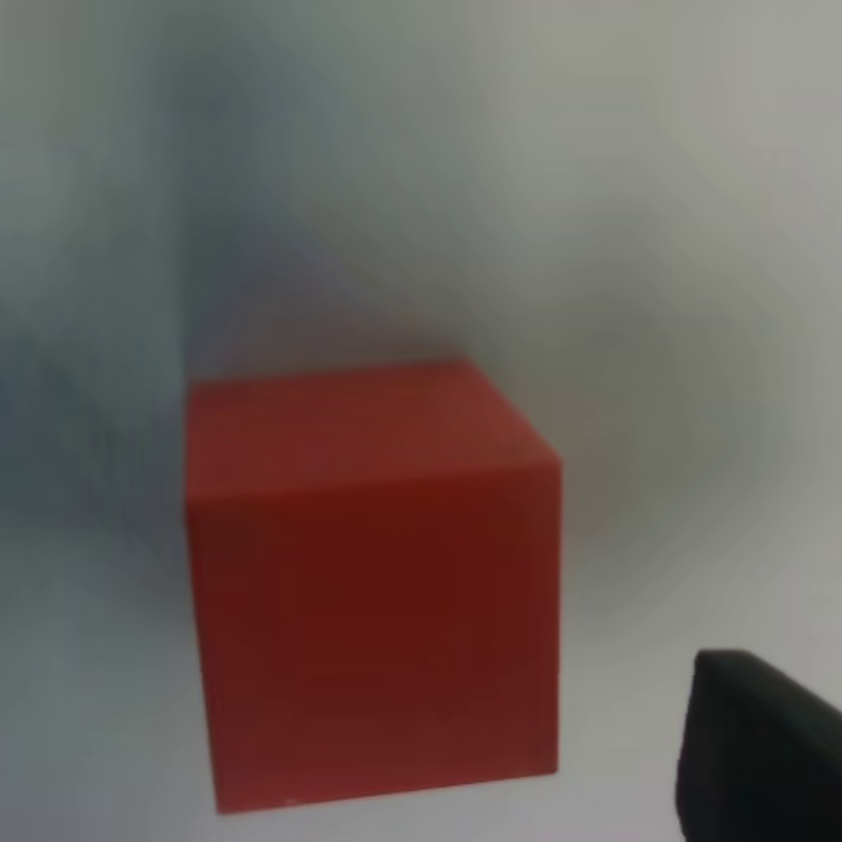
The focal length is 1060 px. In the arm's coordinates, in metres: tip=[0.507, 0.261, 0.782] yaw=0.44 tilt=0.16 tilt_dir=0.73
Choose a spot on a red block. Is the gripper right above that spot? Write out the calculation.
Red block: at (374, 579)
Where the gripper would land: (344, 686)
Error right in the picture: about 0.003 m
Error up in the picture: about 0.015 m
Picture right, in the arm's axes = (cos(yaw), sin(yaw)) = (cos(0.44), sin(0.44)) = (0.905, 0.426)
Picture up, in the arm's axes = (-sin(yaw), cos(yaw)) = (-0.426, 0.905)
Move = error right * picture right + error up * picture up = 0.003 * (0.905, 0.426) + 0.015 * (-0.426, 0.905) = (-0.004, 0.015) m
New position = tip + move = (0.507, 0.261) + (-0.004, 0.015) = (0.503, 0.276) m
Distance to move = sqrt((-0.004)^2 + 0.015^2) = 0.016 m
Lined up (within 0.02 m)? 0.016 < 0.02, so yes
